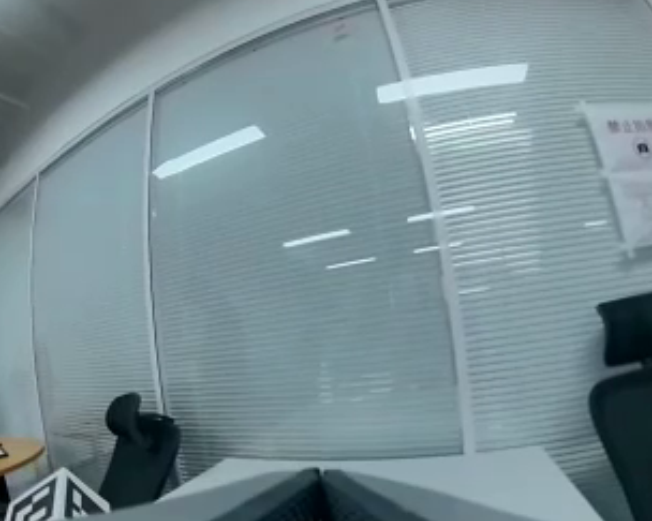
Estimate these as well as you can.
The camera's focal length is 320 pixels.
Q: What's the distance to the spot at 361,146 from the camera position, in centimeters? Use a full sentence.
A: Relative to the camera, the spot at 361,146 sits at a depth of 101.9 cm.
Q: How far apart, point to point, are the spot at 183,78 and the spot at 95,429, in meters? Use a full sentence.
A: distance from the spot at 183,78 to the spot at 95,429 is roughly 1.670 m
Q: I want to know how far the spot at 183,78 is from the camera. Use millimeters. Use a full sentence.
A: Seen from the camera, the spot at 183,78 lies at a depth of 1354 mm.
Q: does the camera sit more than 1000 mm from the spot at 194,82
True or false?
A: True.
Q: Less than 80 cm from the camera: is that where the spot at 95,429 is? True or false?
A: False.
